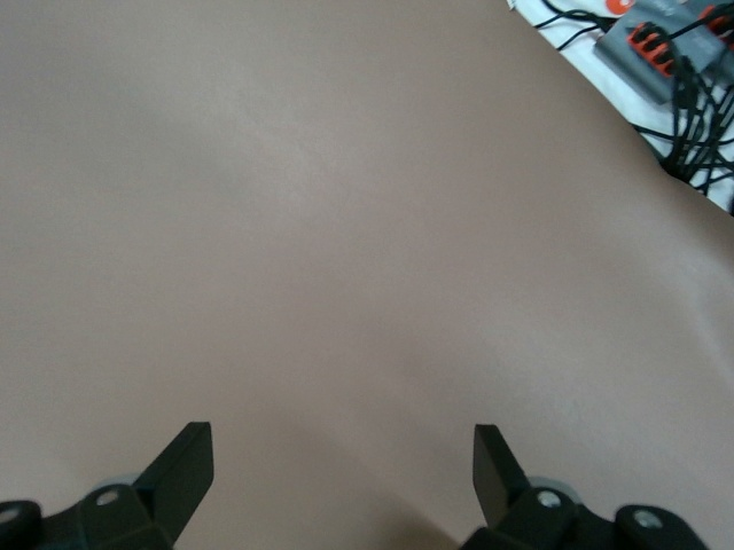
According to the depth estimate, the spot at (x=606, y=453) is 48.2 cm from the camera.
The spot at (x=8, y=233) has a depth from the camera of 45.9 cm.
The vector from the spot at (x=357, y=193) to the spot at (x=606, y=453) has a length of 39.0 cm.
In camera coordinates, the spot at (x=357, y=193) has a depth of 45.9 cm.
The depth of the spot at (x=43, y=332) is 46.8 cm.
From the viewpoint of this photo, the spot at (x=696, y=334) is 47.3 cm away.
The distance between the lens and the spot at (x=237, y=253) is 46.3 cm.
